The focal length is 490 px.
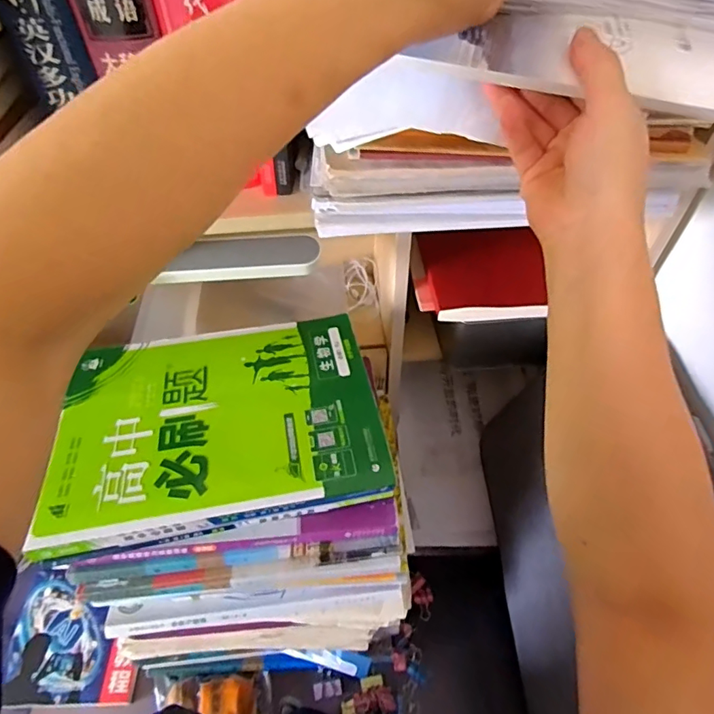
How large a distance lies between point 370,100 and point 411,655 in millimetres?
620

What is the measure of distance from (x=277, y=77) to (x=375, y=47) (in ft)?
0.17

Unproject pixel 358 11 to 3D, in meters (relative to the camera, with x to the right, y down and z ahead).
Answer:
(0.000, -0.139, 0.194)

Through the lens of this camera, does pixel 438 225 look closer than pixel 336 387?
Yes

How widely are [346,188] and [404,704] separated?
0.59 m

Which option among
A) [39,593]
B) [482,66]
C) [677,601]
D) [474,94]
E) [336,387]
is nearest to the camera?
[677,601]

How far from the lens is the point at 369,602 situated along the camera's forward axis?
20.54 inches

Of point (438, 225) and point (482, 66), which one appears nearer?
point (482, 66)

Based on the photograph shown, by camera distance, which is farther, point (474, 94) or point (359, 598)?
point (359, 598)

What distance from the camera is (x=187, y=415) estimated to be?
449 mm

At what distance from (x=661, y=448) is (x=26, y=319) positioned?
28.5 cm

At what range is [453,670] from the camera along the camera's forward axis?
622mm

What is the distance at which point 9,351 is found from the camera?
0.15 m

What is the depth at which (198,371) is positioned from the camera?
0.48 meters

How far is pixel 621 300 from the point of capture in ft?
0.86

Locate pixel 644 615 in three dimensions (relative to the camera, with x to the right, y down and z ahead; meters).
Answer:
(0.136, 0.123, 0.244)

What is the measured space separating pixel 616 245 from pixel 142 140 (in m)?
0.23

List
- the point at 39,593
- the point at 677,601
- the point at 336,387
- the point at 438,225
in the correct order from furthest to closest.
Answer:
the point at 39,593
the point at 336,387
the point at 438,225
the point at 677,601

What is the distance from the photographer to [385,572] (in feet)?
1.58

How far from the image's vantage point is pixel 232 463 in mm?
414

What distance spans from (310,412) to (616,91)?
0.32 metres

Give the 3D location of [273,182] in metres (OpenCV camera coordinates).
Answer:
(-0.073, -0.152, 0.421)

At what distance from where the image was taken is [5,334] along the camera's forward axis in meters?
0.15
